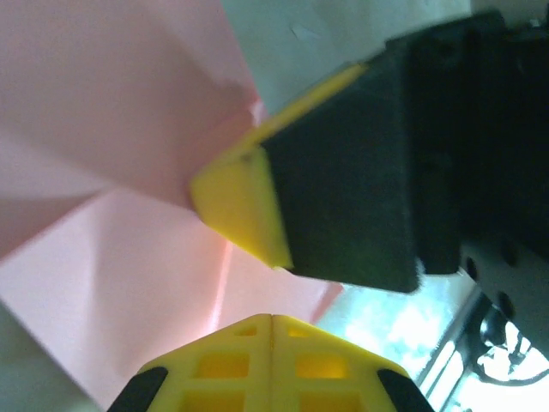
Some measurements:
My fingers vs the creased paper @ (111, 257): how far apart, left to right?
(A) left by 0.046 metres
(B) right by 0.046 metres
(A)
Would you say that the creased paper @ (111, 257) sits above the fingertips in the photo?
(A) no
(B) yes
(B)
